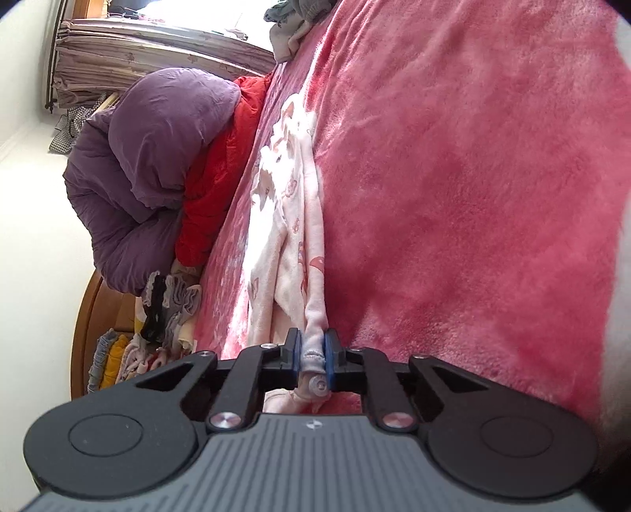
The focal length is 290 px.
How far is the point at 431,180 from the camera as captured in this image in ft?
0.417

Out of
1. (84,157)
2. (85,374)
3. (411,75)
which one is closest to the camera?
(411,75)

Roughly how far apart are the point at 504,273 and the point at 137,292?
3.673 feet

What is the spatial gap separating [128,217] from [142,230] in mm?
95

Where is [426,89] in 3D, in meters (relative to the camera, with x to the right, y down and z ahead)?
(0.067, -0.102, 0.138)

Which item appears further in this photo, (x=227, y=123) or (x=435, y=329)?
(x=227, y=123)

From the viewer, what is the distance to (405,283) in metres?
0.130

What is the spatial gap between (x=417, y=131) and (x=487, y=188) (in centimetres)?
6.3

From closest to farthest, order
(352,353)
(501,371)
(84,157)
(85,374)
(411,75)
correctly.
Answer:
(501,371) → (352,353) → (411,75) → (84,157) → (85,374)

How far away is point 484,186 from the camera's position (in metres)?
0.097

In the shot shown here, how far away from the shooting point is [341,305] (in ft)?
0.568

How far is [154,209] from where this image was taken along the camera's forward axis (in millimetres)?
909

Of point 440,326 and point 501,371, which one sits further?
point 440,326

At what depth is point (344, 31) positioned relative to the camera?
277 millimetres

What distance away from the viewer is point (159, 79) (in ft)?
2.147

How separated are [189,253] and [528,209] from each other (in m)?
0.871

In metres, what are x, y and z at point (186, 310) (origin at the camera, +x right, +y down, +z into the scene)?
(-0.327, 0.117, 0.721)

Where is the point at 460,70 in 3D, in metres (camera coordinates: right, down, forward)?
(0.079, -0.103, 0.114)

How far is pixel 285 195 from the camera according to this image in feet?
0.950

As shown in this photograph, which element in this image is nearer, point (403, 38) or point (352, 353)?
point (352, 353)

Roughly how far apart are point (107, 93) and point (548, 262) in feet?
9.157

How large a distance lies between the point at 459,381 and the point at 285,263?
190 millimetres

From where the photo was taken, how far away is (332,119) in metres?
0.253
